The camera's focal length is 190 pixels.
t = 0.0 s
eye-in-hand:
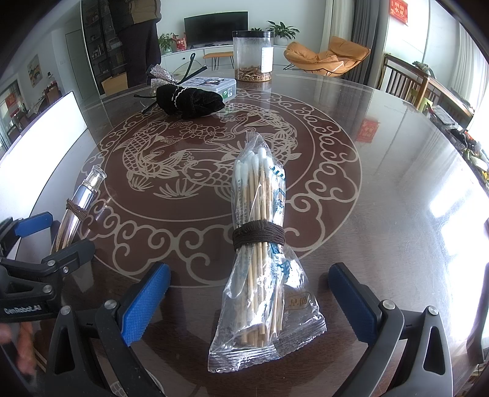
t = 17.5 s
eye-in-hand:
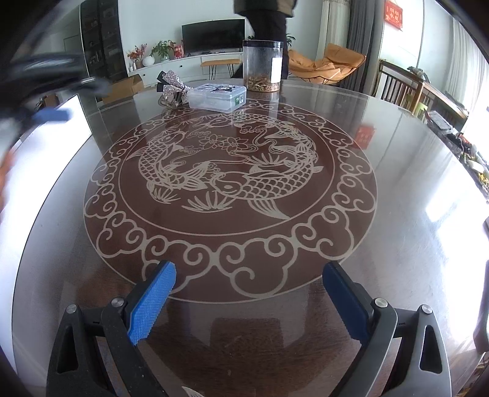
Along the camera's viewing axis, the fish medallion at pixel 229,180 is 162 millimetres out.
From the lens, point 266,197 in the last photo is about 150 millimetres away.
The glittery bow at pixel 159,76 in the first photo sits 215 millimetres from the camera.
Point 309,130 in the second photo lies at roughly 215 millimetres from the camera.
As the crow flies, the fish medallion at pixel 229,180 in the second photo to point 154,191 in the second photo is 70 millimetres.
